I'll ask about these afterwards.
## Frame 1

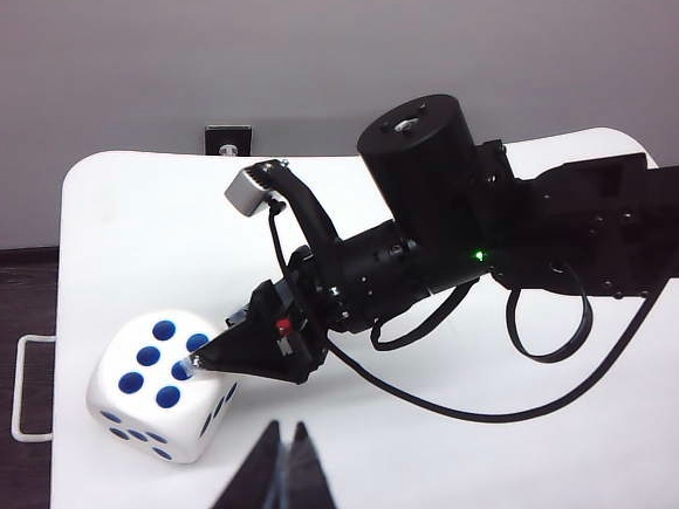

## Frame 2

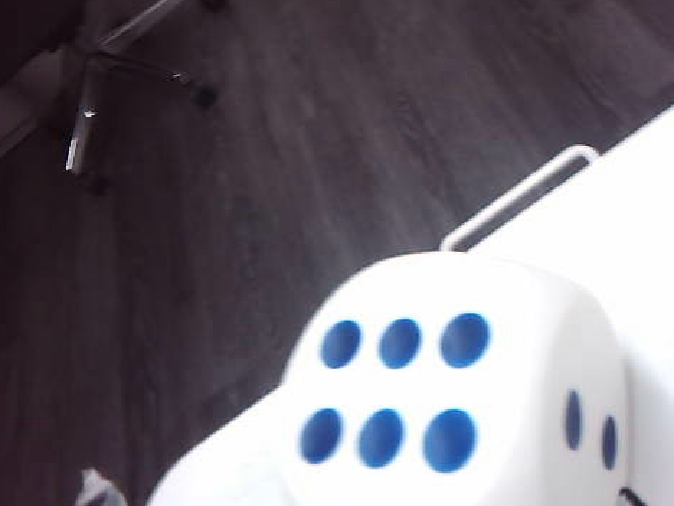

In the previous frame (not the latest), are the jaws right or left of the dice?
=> right
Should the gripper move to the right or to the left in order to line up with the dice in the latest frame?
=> right
